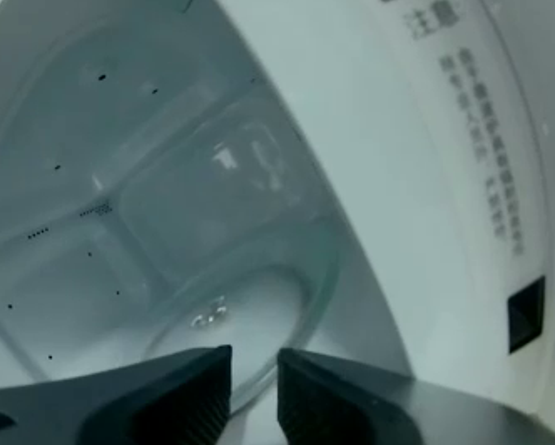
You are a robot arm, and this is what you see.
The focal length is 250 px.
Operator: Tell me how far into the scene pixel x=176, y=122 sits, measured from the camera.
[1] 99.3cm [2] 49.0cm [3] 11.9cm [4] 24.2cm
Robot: 4
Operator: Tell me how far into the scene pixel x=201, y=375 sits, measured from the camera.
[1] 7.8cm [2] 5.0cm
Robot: 1
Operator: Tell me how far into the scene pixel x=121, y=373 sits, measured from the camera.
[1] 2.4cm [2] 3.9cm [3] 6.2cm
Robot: 3
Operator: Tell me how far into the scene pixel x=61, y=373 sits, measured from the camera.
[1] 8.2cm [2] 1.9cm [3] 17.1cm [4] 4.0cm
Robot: 3
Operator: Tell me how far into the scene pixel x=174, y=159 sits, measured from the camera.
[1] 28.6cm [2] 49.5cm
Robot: 1
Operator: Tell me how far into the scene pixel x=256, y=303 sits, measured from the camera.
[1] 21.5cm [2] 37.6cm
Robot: 1
